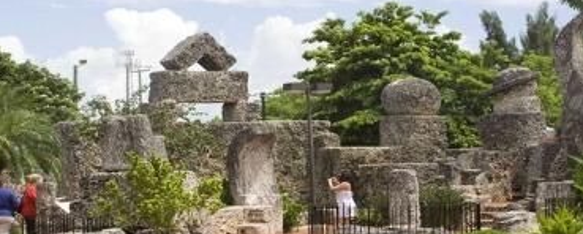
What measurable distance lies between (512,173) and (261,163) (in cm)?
634

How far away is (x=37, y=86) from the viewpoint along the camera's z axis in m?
52.0

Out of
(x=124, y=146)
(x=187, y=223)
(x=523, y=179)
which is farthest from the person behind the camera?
(x=523, y=179)

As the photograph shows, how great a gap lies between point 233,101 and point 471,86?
14133 mm

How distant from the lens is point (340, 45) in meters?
45.9

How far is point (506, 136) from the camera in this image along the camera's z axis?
109 feet

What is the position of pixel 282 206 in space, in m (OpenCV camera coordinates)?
(-0.20, 1.84, 28.76)

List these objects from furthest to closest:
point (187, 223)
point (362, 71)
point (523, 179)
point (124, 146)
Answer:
1. point (362, 71)
2. point (523, 179)
3. point (124, 146)
4. point (187, 223)

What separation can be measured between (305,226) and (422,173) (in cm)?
289

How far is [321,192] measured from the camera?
32983 mm

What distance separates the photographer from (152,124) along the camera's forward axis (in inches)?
1227

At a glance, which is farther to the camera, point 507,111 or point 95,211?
point 507,111

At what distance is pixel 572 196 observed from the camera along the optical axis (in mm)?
23755

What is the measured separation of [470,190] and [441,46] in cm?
1794

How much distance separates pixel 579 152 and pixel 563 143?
570 millimetres

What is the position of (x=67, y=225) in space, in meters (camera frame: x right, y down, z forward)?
(-3.60, 1.74, 22.33)

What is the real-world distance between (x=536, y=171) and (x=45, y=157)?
11986 millimetres

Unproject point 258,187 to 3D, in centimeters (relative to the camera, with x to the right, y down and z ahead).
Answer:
(-69, 146, 2905)

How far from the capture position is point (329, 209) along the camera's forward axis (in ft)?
79.2

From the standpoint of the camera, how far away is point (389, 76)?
144ft

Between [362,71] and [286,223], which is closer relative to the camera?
[286,223]

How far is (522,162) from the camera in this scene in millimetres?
31790
